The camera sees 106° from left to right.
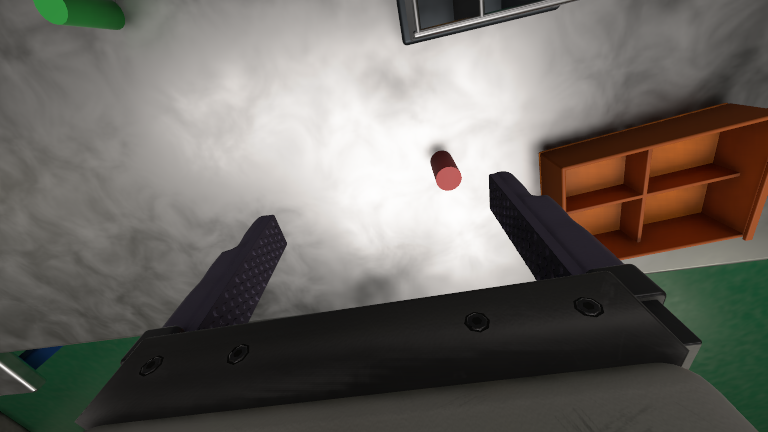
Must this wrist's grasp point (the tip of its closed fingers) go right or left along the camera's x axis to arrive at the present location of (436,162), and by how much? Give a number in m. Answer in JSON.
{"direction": "right", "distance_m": 0.056}

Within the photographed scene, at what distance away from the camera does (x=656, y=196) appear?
0.338m

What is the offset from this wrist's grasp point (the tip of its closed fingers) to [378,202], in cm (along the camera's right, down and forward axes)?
(-0.5, -1.4, 20.7)

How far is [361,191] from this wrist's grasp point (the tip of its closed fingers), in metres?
0.204

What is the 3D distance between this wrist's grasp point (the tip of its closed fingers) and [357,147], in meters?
0.192

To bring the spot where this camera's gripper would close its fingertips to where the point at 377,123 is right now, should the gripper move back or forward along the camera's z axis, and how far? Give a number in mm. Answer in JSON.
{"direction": "forward", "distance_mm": 161}

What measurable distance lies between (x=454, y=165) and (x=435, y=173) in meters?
0.020

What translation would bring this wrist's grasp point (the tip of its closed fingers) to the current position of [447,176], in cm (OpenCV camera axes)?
(6.3, -3.6, 12.9)

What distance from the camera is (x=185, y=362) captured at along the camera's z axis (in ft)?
0.207

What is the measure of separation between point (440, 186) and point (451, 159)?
0.117ft

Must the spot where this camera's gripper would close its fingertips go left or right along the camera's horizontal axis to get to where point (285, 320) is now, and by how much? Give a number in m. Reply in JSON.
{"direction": "left", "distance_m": 0.021}

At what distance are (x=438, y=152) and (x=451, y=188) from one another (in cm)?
5.5

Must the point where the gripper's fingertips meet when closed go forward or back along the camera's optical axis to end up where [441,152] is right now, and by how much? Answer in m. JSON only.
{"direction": "forward", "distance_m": 0.166}

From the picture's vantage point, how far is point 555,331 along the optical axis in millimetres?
52

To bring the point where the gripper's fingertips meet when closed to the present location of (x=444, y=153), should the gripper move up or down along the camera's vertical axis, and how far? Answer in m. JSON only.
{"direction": "up", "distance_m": 0.065}

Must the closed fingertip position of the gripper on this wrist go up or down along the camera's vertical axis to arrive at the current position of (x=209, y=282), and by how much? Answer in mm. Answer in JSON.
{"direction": "down", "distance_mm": 28}

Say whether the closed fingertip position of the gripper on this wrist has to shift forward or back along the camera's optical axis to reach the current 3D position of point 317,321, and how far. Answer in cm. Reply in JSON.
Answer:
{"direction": "back", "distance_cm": 8.7}

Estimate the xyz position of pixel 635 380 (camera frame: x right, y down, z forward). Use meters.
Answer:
(0.037, 0.024, 0.042)

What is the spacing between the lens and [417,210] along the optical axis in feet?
1.190

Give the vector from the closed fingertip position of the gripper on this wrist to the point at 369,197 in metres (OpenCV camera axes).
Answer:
(-0.016, -0.020, 0.204)
